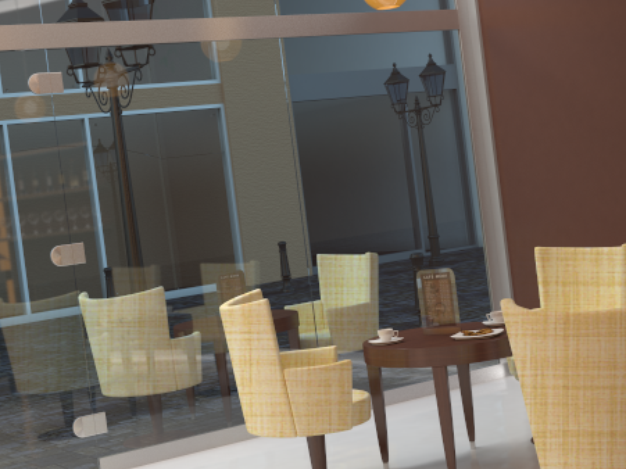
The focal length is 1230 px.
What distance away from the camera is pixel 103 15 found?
7233 millimetres

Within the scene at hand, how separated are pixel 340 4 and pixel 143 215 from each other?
6.81ft

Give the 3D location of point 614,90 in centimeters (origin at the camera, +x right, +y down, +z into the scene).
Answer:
(189, -91, 795)

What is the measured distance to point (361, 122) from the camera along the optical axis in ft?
27.3

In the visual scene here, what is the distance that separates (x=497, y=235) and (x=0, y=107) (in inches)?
149

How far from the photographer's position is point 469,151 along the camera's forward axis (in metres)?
8.86

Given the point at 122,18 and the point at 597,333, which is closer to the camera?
the point at 597,333

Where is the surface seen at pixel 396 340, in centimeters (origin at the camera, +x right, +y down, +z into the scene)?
(41, 53, 621)

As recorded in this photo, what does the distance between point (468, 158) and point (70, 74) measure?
3.09 m

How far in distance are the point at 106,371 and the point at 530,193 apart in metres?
3.29

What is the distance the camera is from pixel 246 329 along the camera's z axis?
5806 mm

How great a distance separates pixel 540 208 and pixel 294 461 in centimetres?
277

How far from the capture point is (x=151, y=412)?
7.31m

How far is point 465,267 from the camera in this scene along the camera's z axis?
8784mm

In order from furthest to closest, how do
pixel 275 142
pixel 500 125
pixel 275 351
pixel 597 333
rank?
pixel 500 125, pixel 275 142, pixel 275 351, pixel 597 333

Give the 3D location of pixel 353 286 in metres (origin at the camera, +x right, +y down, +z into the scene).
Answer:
(0.26, 0.34, 8.21)

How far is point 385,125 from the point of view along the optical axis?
27.6ft

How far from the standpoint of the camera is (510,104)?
8714 mm

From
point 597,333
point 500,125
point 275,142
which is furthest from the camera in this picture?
point 500,125

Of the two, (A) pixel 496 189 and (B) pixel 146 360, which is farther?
(A) pixel 496 189

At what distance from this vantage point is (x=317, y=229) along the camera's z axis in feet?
26.4

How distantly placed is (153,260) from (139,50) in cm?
127

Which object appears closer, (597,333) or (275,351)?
(597,333)
